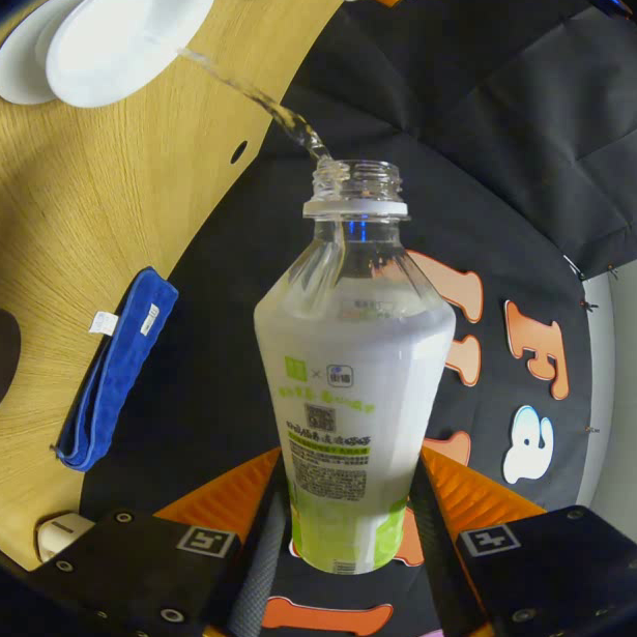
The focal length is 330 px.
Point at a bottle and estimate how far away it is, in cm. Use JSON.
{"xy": [354, 317], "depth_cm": 7.6}
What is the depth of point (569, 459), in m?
0.81
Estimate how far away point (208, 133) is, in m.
0.34
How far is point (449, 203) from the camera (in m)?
0.83
